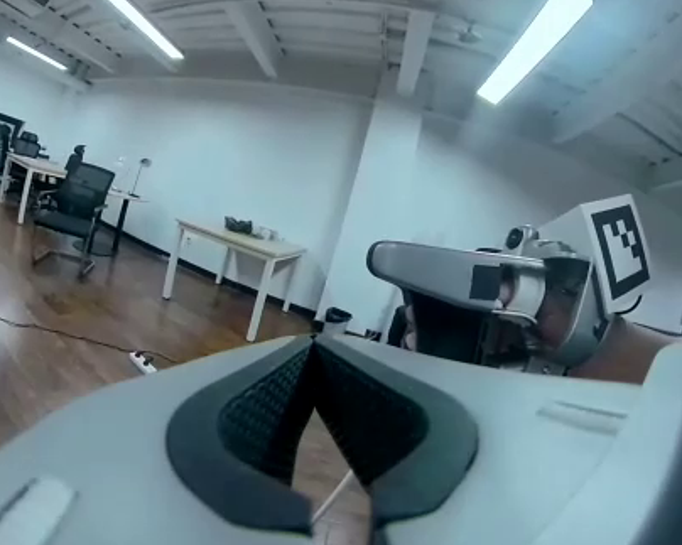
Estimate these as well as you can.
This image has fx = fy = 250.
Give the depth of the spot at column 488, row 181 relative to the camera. about 2.59 m
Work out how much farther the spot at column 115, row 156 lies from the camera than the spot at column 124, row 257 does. about 0.39 m
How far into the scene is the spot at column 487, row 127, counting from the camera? about 2.47 m
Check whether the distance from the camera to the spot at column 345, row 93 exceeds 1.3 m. yep
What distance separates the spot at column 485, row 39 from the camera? about 1.56 m
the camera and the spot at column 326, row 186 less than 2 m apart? nope
